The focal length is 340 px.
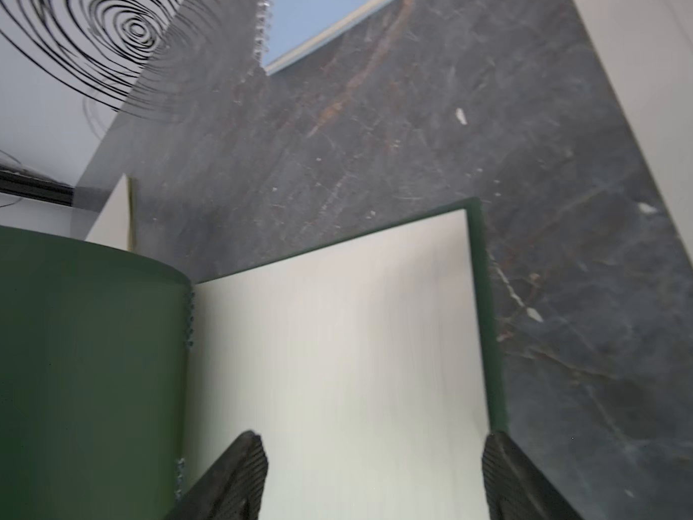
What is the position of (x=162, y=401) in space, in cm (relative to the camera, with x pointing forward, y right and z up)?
(25.2, -13.0, -9.4)

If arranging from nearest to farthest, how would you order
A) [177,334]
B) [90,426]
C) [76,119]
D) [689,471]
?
[689,471] → [90,426] → [177,334] → [76,119]

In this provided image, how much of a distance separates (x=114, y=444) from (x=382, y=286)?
0.626ft

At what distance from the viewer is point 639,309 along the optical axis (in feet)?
0.332

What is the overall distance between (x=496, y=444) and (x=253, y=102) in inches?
11.45

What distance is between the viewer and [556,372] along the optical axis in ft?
0.378

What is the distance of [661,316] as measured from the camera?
9.7cm

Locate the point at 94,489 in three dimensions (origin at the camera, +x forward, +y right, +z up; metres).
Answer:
(0.206, -0.143, -0.122)

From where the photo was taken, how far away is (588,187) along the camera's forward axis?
0.115 meters

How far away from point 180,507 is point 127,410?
196mm

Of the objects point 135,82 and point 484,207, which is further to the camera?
point 135,82

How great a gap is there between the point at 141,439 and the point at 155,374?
0.125 ft

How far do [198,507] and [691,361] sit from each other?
0.439 ft

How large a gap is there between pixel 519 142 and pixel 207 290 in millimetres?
258

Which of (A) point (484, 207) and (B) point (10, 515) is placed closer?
(A) point (484, 207)

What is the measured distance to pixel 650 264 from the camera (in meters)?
0.101

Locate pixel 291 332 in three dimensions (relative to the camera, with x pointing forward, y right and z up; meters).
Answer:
(0.215, -0.033, -0.042)

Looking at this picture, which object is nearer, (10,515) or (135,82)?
(10,515)

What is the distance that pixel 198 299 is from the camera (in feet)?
1.002

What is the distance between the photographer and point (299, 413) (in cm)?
20.1

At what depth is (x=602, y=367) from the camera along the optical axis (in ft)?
0.348

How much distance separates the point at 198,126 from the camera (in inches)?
14.20

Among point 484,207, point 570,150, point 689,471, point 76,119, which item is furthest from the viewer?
point 76,119
